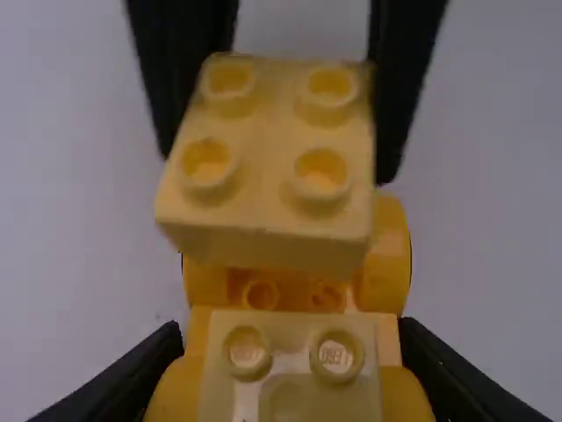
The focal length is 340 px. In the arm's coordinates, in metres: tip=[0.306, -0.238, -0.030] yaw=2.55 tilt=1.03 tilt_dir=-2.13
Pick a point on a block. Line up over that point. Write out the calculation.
Block: pixel (264, 185)
Going straight down, the gripper lands at: (290, 338)
Error right in the picture: about -0.001 m
Error up in the picture: about 0.008 m
Picture right, in the arm's axes = (cos(yaw), sin(yaw)) = (cos(2.55), sin(2.55)) = (-0.830, 0.558)
Picture up, in the arm's axes = (-sin(yaw), cos(yaw)) = (-0.558, -0.830)
Move = error right * picture right + error up * picture up = -0.001 * (-0.830, 0.558) + 0.008 * (-0.558, -0.830) = (-0.004, -0.007) m
New position = tip + move = (0.306, -0.238) + (-0.004, -0.007) = (0.302, -0.245) m
Distance to move = sqrt((-0.004)^2 + (-0.007)^2) = 0.008 m
Already lined up (within 0.02 m)? 0.008 < 0.02, so yes
